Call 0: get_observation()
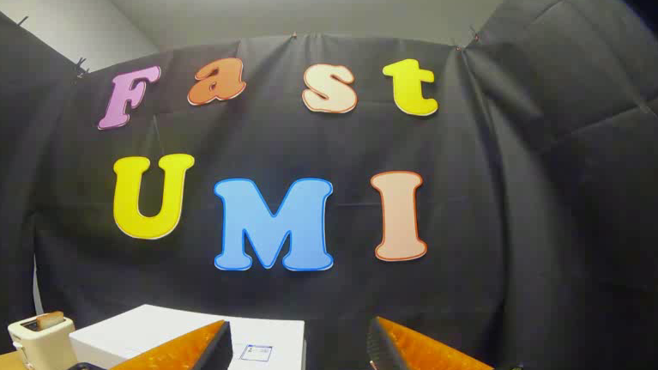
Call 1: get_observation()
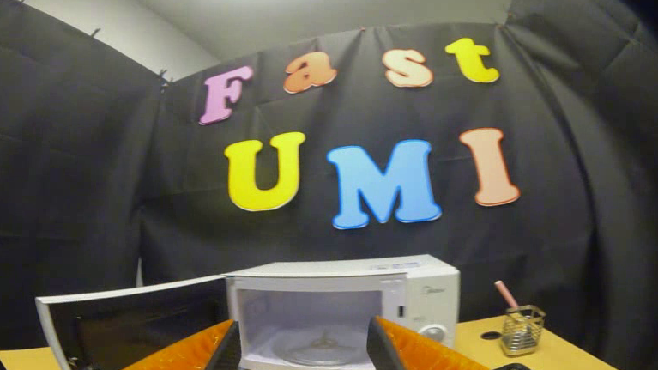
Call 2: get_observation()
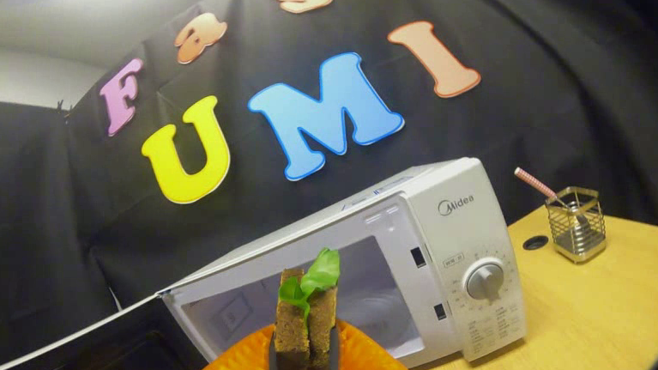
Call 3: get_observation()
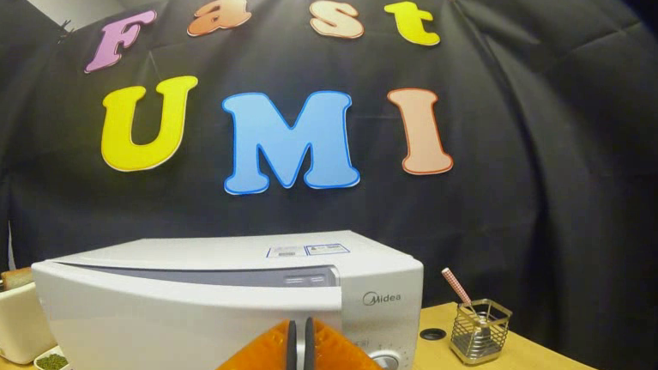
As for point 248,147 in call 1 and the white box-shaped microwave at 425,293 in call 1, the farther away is point 248,147 in call 1.
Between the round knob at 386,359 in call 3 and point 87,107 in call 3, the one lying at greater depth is point 87,107 in call 3.
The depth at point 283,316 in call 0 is 676mm.
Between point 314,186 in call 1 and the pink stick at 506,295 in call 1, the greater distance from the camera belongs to point 314,186 in call 1.
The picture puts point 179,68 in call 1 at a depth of 1847mm.
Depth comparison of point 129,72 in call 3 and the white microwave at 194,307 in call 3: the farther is point 129,72 in call 3.
